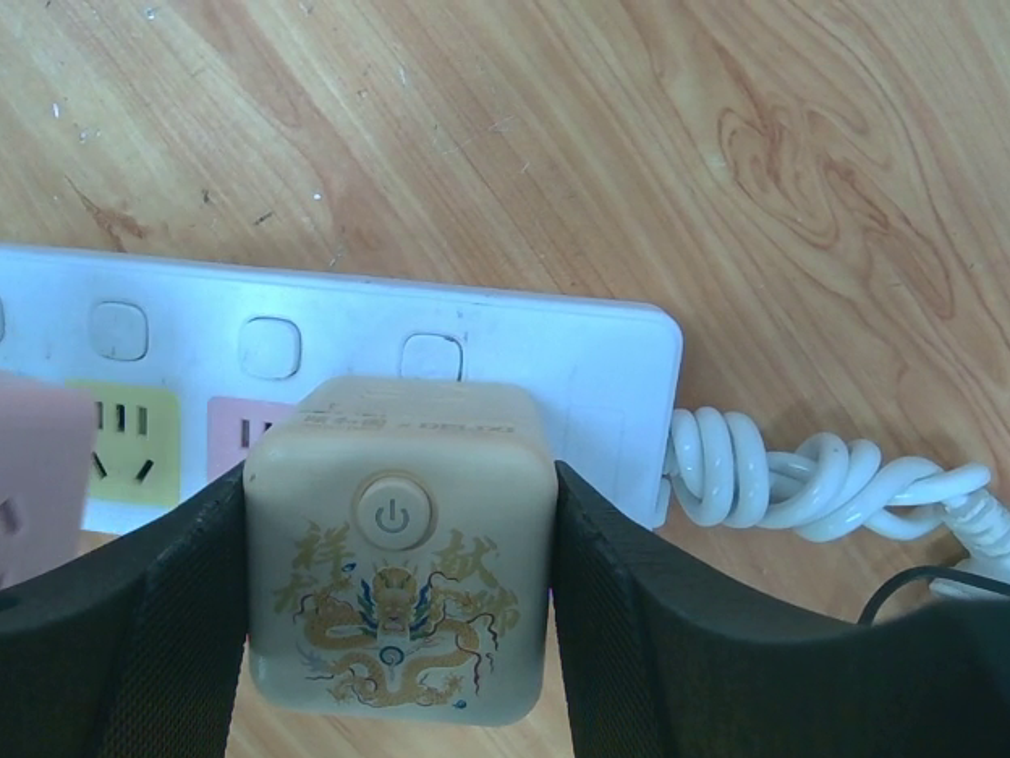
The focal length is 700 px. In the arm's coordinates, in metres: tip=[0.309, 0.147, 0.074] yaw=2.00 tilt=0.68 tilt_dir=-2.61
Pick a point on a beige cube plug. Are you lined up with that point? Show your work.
Beige cube plug: pixel (398, 481)
Spot straight below the gripper: (406, 476)
Offset right in the image ≈ 0.002 m
Offset up in the image ≈ 0.008 m
Image right, in the arm's axes = (cos(yaw), sin(yaw)) = (cos(2.00), sin(2.00)) = (-0.416, 0.909)
Image up, in the arm's axes = (-sin(yaw), cos(yaw)) = (-0.909, -0.416)
Move = offset right * image right + offset up * image up = 0.002 * (-0.416, 0.909) + 0.008 * (-0.909, -0.416) = (-0.008, -0.002) m
Target = tip + move = (0.309, 0.147) + (-0.008, -0.002) = (0.301, 0.145) m
Length of the move = sqrt((-0.008)^2 + (-0.002)^2) = 0.008 m
Lined up (within 0.02 m)? 0.008 < 0.02, so yes
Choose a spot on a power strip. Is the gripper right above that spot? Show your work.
Power strip: pixel (199, 344)
Spot straight below the gripper: (406, 476)
Offset right in the image ≈ -0.059 m
Offset up in the image ≈ 0.023 m
Image right, in the arm's axes = (cos(yaw), sin(yaw)) = (cos(2.00), sin(2.00)) = (-0.416, 0.909)
Image up, in the arm's axes = (-sin(yaw), cos(yaw)) = (-0.909, -0.416)
Move = offset right * image right + offset up * image up = -0.059 * (-0.416, 0.909) + 0.023 * (-0.909, -0.416) = (0.004, -0.063) m
Target = tip + move = (0.309, 0.147) + (0.004, -0.063) = (0.313, 0.084) m
Length of the move = sqrt(0.004^2 + (-0.063)^2) = 0.063 m
Lined up (within 0.02 m)? 0.063 >= 0.02, so no
